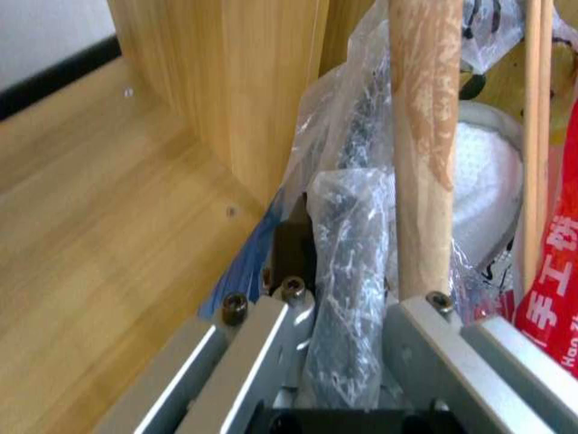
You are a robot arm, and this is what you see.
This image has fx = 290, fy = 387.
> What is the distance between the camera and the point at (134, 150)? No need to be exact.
42 centimeters
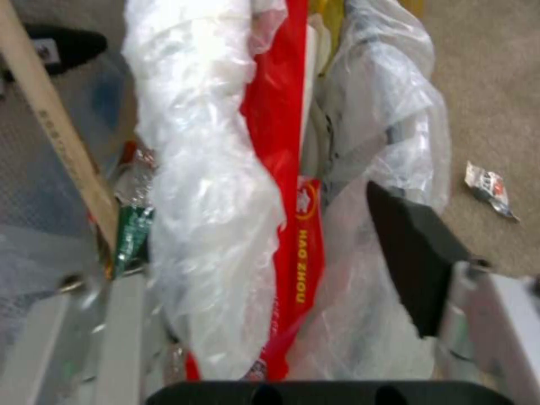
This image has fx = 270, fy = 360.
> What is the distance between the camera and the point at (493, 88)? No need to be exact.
68 centimeters
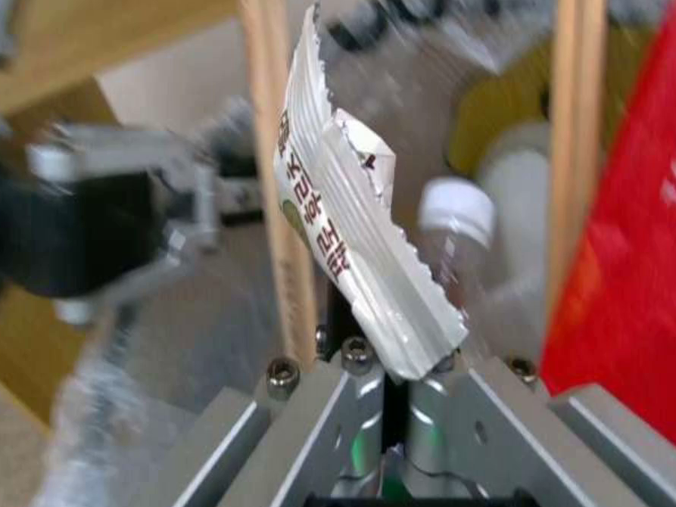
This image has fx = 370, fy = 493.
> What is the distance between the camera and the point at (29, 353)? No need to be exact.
49 centimeters
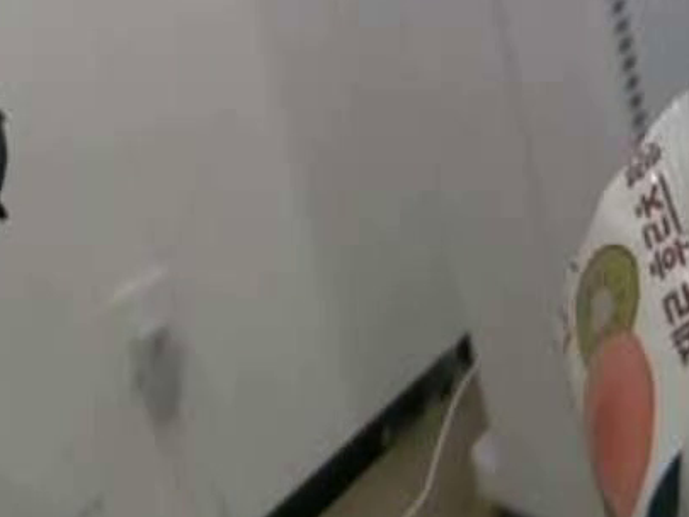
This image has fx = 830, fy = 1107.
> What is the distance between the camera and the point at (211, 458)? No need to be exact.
119 centimeters
